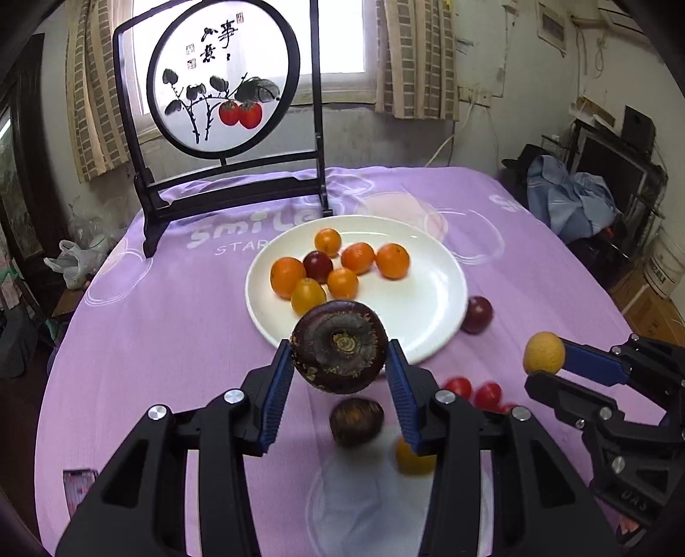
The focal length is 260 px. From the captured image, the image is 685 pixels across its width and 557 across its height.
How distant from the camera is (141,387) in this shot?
0.710 feet

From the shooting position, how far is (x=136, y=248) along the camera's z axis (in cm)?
40.2

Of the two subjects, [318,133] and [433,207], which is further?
[433,207]

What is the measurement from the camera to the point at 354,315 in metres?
0.11

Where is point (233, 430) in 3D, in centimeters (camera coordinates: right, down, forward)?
(-3.1, 4.4, 6.4)

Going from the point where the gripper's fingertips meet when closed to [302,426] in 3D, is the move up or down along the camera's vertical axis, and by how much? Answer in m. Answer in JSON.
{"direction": "down", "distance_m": 0.093}

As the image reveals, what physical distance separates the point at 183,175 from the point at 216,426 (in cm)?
47.1

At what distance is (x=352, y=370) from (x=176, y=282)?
0.34m

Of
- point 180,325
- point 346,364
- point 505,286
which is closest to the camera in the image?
point 346,364

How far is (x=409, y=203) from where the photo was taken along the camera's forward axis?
0.45 meters

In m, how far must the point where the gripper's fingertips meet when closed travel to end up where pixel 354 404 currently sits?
0.10

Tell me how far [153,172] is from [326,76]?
83.6cm

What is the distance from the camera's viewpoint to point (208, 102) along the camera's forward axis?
317mm

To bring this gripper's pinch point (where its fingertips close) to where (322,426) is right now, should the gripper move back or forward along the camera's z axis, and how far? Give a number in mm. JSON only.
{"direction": "forward", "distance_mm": 76}

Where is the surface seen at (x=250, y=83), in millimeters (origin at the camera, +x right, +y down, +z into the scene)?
(-131, -294, 293)

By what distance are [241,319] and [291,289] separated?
7.1 cm

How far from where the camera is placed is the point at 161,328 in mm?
276

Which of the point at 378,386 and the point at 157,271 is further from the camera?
the point at 157,271

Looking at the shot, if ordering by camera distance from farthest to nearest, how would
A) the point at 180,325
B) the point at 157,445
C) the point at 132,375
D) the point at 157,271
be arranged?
the point at 157,271 > the point at 180,325 > the point at 132,375 > the point at 157,445

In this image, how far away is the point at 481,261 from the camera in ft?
1.14

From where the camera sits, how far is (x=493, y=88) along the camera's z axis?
823 mm

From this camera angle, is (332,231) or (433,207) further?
(433,207)

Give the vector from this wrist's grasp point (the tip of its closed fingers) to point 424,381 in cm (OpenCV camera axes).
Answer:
(3.2, 0.1, -4.3)

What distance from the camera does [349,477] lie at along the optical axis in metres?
0.17

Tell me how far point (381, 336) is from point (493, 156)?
1.39 m

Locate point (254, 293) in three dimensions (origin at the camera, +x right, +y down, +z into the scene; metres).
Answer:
(-0.095, 0.013, 0.287)

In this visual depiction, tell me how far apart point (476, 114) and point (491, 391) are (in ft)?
4.06
